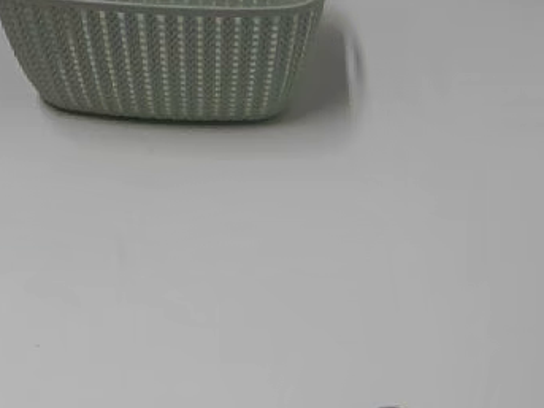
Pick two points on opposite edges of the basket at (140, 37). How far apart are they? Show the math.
Real span ≈ 18.1 cm
Edges: (8, 38), (310, 38)
Apparent span = 310 − 8 = 302 px
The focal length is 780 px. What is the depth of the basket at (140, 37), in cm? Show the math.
Depth = focal length × real span / apparent span = 780 × 18.1 / 302 = 46.7 cm
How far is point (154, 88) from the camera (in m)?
0.48
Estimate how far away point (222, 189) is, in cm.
47.5
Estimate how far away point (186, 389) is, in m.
0.39
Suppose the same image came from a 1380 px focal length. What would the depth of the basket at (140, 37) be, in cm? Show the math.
Depth = focal length × real span / apparent span = 1380 × 18.1 / 302 = 82.7 cm
